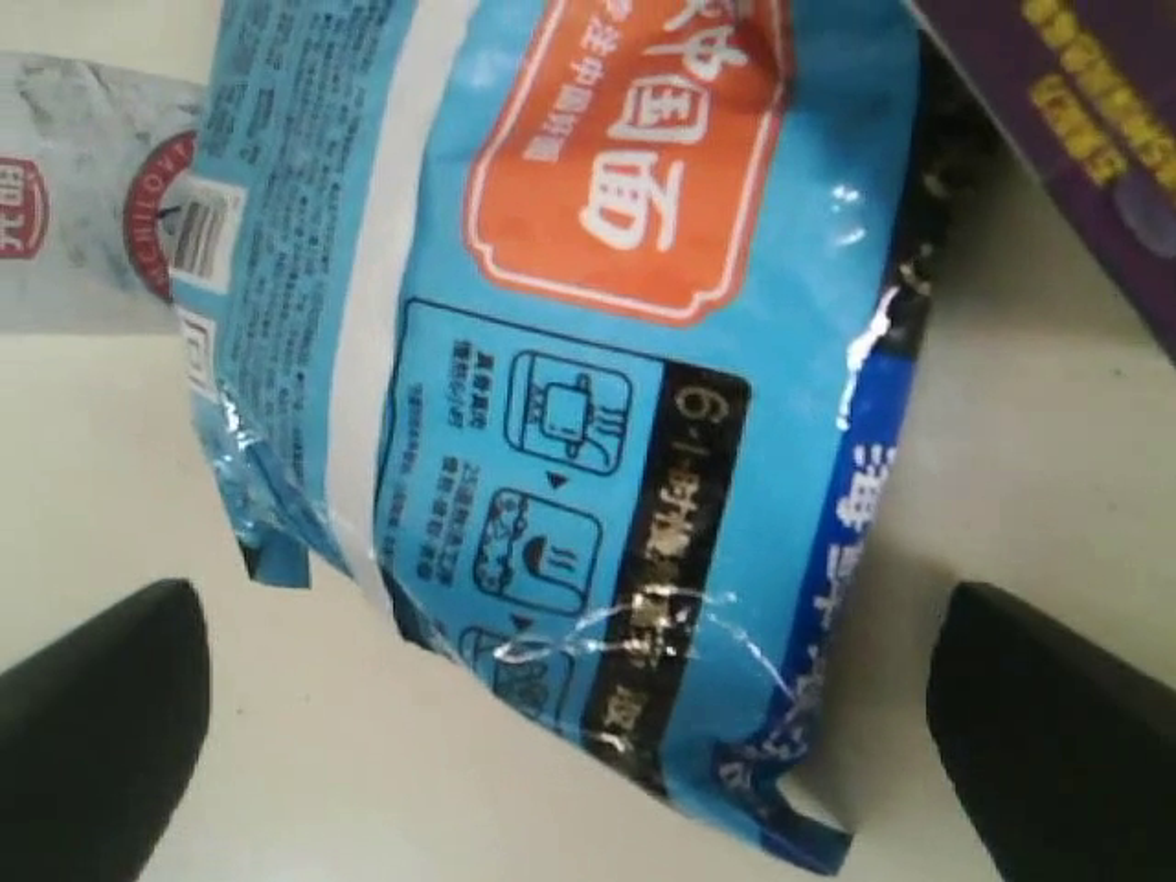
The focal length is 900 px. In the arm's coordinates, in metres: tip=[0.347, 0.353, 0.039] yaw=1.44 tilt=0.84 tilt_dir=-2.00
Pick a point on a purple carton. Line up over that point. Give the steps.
Purple carton: pixel (1075, 74)
Going straight down, the gripper lands at: (608, 633)
Gap right in the image ≈ 0.051 m
Gap up in the image ≈ 0.067 m
Image right, in the arm's axes = (cos(yaw), sin(yaw)) = (cos(1.44), sin(1.44)) = (0.130, 0.991)
Image up, in the arm's axes = (-sin(yaw), cos(yaw)) = (-0.991, 0.130)
Move = gap right × image right + gap up × image up = 0.051 × (0.130, 0.991) + 0.067 × (-0.991, 0.130) = (-0.060, 0.059) m
New position = tip + move = (0.347, 0.353) + (-0.060, 0.059) = (0.287, 0.412) m
Length of the move = √((-0.060)² + 0.059²) = 0.084 m
Lined up before moving (within 0.02 m)? 0.084 ≥ 0.02, so no
